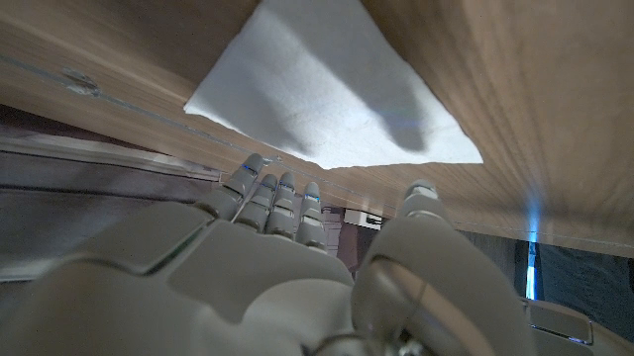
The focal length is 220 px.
What is the depth value of point (575, 272) (centimetres)? Just the number. Answer: 76
is point (82, 77) more distant from the lens than point (369, 119) Answer: Yes
Point (403, 145) from point (575, 272), distance (centimetres)? Just the number. Answer: 107
Who's farther from the camera here, point (403, 145) or point (573, 105)? Answer: point (403, 145)
